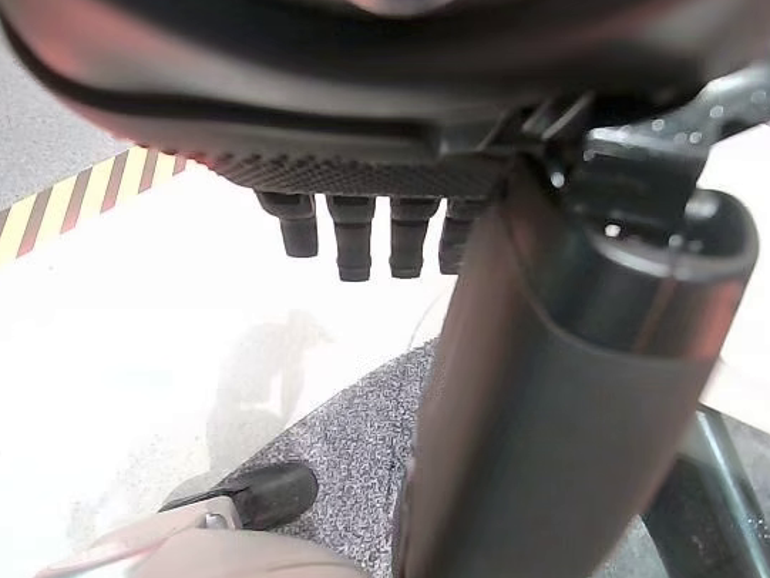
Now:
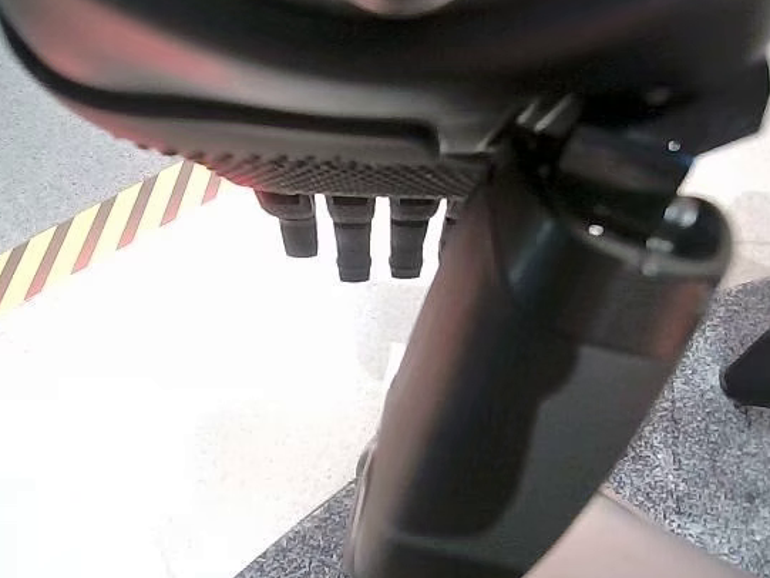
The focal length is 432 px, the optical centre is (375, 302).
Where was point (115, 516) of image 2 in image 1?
out of view
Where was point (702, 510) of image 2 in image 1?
hidden
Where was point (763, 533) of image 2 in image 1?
hidden
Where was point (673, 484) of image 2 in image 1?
hidden
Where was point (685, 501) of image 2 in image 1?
hidden
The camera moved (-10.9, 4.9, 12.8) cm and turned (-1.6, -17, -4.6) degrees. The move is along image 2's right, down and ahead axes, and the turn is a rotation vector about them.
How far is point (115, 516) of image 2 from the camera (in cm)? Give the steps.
In image 1: out of view, so can't triangulate
Depth by eye ≈ 44.6 cm
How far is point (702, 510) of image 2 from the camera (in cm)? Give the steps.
In image 1: hidden, so can't triangulate
Depth by eye ≈ 46.4 cm
